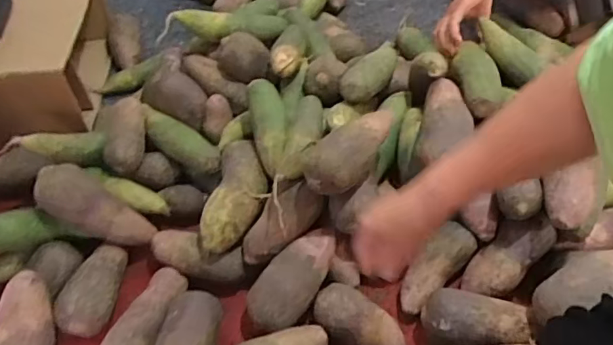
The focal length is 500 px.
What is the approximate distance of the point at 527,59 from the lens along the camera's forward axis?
0.80 m

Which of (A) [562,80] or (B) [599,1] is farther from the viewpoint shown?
(B) [599,1]

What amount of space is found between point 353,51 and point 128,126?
47.7 cm

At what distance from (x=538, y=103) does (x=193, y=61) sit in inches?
26.23

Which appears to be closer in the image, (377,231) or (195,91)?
(377,231)

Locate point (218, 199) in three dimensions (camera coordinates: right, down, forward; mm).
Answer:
(-124, 37, 696)

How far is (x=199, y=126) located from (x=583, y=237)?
0.62 metres

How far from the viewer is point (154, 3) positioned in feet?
4.50

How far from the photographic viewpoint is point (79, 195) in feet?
2.33

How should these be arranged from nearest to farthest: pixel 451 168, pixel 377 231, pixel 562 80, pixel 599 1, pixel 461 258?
pixel 562 80
pixel 451 168
pixel 377 231
pixel 461 258
pixel 599 1

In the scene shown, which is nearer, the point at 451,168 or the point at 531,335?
the point at 451,168

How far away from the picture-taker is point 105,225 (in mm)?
734

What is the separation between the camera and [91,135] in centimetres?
81.0

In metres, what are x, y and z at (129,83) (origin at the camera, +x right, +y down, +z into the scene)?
(-0.372, -0.187, 1.043)

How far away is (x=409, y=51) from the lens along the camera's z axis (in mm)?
1113

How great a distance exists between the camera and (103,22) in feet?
3.70

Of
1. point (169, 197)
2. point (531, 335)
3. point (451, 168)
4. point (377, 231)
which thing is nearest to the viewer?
point (451, 168)

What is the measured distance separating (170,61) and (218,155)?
0.846ft

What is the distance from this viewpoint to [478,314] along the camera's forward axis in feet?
2.06

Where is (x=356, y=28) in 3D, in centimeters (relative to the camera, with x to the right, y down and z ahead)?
(11.6, -33.8, 116.4)

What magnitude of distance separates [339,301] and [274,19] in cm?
55.5

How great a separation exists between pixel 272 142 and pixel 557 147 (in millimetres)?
449

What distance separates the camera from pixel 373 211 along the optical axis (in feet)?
1.60
